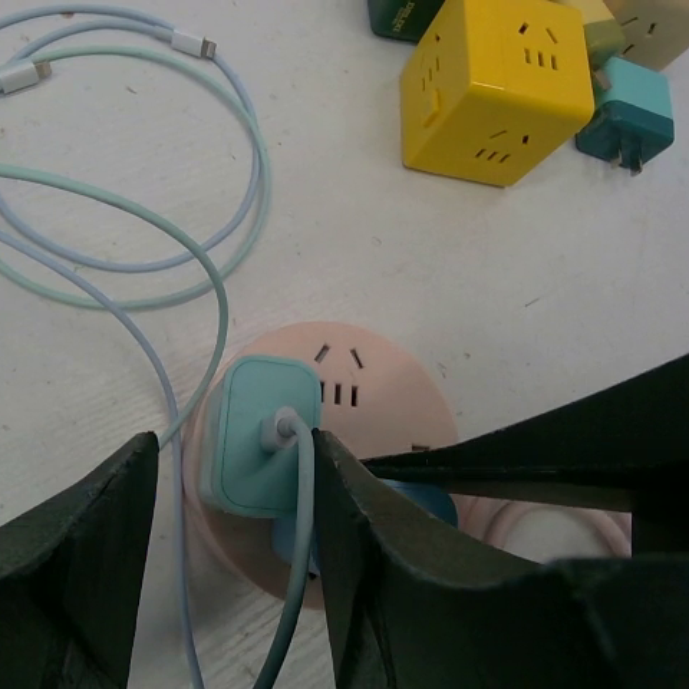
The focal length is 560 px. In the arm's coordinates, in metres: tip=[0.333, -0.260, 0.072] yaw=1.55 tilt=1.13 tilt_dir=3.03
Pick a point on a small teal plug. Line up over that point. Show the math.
Small teal plug: pixel (632, 128)
Spot straight below the gripper: (235, 441)
Error right in the picture: about 0.209 m
Error up in the picture: about 0.168 m
Picture right, in the arm's axes = (cos(yaw), sin(yaw)) = (cos(1.55), sin(1.55)) = (0.021, 1.000)
Picture up, in the arm's axes = (-sin(yaw), cos(yaw)) = (-1.000, 0.021)
Move = error right * picture right + error up * picture up = 0.209 * (0.021, 1.000) + 0.168 * (-1.000, 0.021) = (-0.164, 0.213) m
Goal = tip + move = (0.333, -0.260) + (-0.164, 0.213) = (0.169, -0.047) m
Distance to move = sqrt((-0.164)^2 + 0.213^2) = 0.269 m
Lined up before moving (within 0.02 m)? 0.269 >= 0.02, so no
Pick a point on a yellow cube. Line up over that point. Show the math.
Yellow cube: pixel (494, 79)
Spot straight below the gripper: (235, 441)
Error right in the picture: about 0.103 m
Error up in the picture: about 0.146 m
Picture right, in the arm's axes = (cos(yaw), sin(yaw)) = (cos(1.55), sin(1.55)) = (0.021, 1.000)
Picture up, in the arm's axes = (-sin(yaw), cos(yaw)) = (-1.000, 0.021)
Move = error right * picture right + error up * picture up = 0.103 * (0.021, 1.000) + 0.146 * (-1.000, 0.021) = (-0.144, 0.106) m
Goal = tip + move = (0.333, -0.260) + (-0.144, 0.106) = (0.189, -0.154) m
Distance to move = sqrt((-0.144)^2 + 0.106^2) = 0.179 m
Lined up before moving (within 0.02 m)? 0.179 >= 0.02, so no
